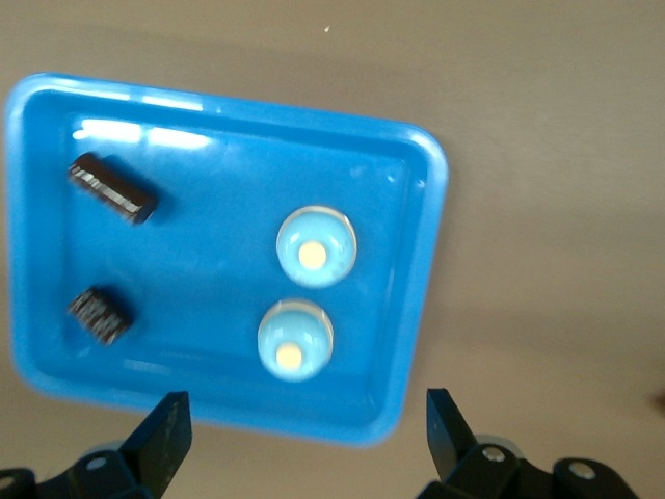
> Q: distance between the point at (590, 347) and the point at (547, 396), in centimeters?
5.7cm.
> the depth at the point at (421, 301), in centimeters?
31.1cm.
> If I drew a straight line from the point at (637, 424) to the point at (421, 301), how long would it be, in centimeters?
23.9cm.
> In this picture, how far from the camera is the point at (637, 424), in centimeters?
35.7cm.
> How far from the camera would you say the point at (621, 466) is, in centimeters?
36.6cm.
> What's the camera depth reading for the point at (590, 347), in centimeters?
34.4cm.
